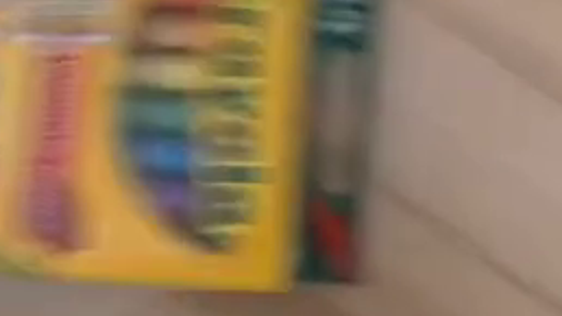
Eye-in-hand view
From where the picture was taken, the spot at (388, 77) is about sixteen centimetres away.
The 3D distance between the spot at (419, 44) and the spot at (133, 112) comes to seven centimetres.
The distance from the camera to the green-and-yellow crayon box located at (51, 96) is thirteen centimetres.
The Euclidean distance from the spot at (543, 70) to the green-and-yellow crayon box located at (51, 96) measures ten centimetres.
Comparing how far the spot at (136, 184) and the spot at (419, 44) are from the camera, the farther is the spot at (419, 44).
